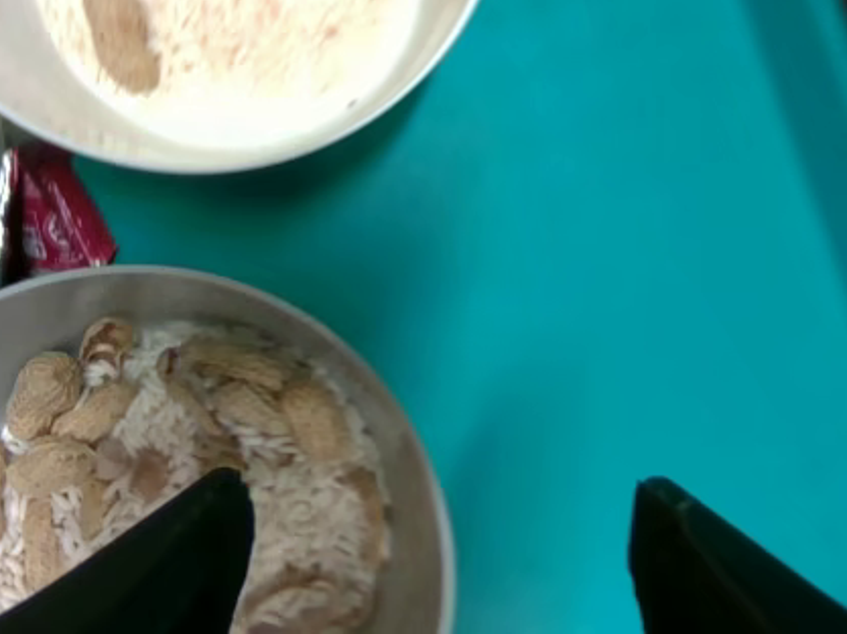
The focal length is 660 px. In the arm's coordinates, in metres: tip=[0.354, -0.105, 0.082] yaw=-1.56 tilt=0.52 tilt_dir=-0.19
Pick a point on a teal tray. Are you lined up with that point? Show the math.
Teal tray: pixel (606, 246)
Where the gripper would land: (413, 437)
Gap right in the image ≈ 0.053 m
Gap up in the image ≈ 0.045 m
Image right, in the arm's axes = (cos(yaw), sin(yaw)) = (cos(-1.56), sin(-1.56)) = (0.011, -1.000)
Image up, in the arm's axes = (-sin(yaw), cos(yaw)) = (1.000, 0.011)
Move = gap right * image right + gap up * image up = 0.053 * (0.011, -1.000) + 0.045 * (1.000, 0.011) = (0.046, -0.053) m
New position = tip + move = (0.354, -0.105) + (0.046, -0.053) = (0.400, -0.158) m
Distance to move = sqrt(0.046^2 + (-0.053)^2) = 0.070 m
Lined up (within 0.02 m)? 0.070 >= 0.02, so no
